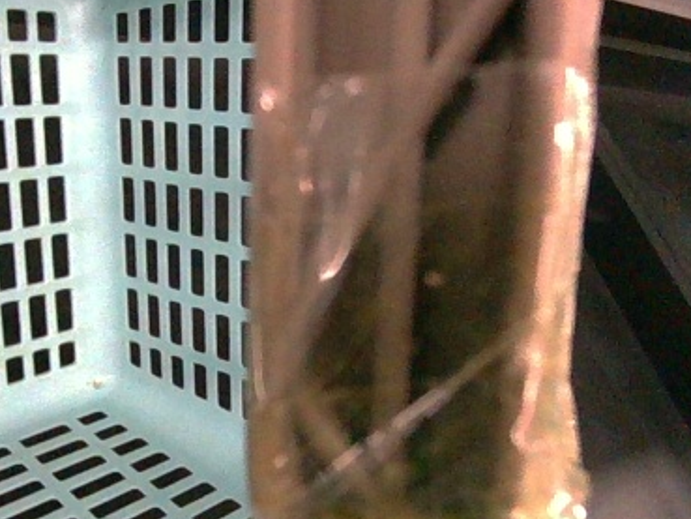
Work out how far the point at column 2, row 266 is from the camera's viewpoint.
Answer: The depth is 31.5 cm.
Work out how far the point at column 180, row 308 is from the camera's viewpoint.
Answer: The depth is 32.3 cm.
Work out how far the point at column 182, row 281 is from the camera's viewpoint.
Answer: The depth is 31.8 cm.
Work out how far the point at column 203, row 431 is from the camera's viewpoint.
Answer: The depth is 32.3 cm.
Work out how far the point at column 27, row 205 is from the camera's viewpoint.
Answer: The depth is 31.7 cm.
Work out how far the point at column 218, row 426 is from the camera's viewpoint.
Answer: The depth is 32.0 cm.
